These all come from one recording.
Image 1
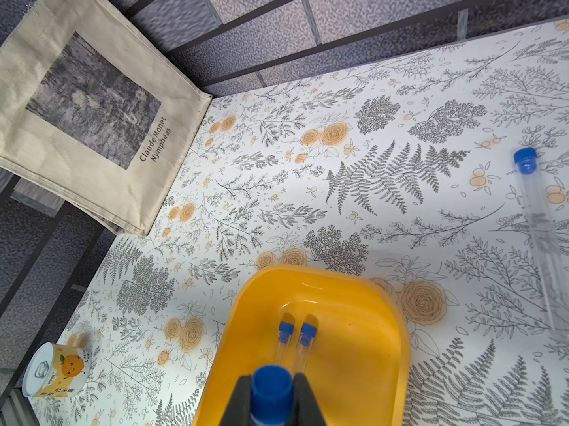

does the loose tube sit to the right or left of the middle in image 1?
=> Right.
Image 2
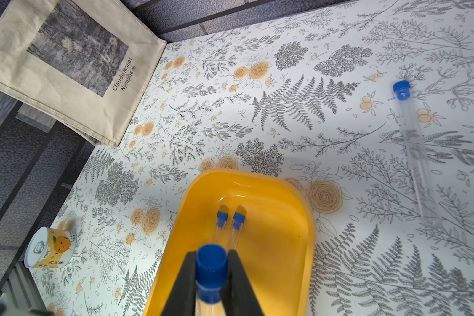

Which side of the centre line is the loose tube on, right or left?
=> Right.
